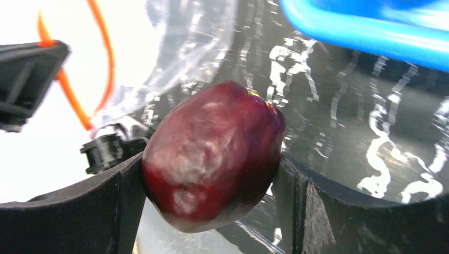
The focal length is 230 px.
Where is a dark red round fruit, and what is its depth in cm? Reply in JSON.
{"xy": [212, 153], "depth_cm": 10.1}
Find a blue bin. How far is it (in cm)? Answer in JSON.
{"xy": [370, 32], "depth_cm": 13.1}
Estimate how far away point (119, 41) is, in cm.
63.0
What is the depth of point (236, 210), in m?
0.116
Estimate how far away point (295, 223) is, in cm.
9.9
